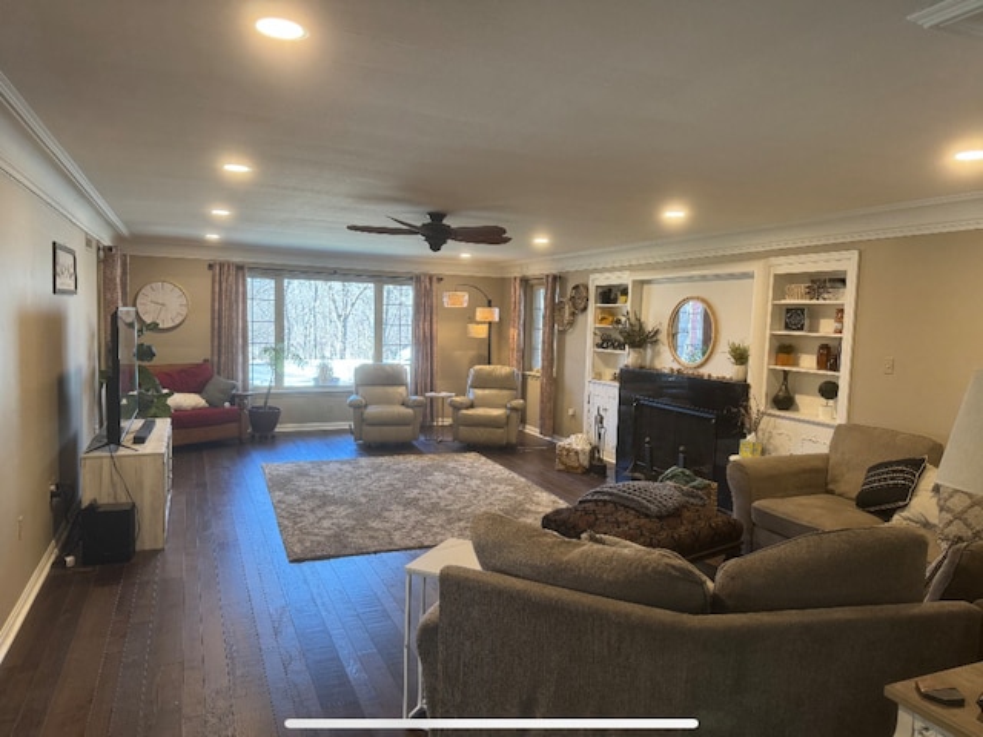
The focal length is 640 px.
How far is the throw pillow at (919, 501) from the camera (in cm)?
347.5
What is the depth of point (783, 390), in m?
5.250
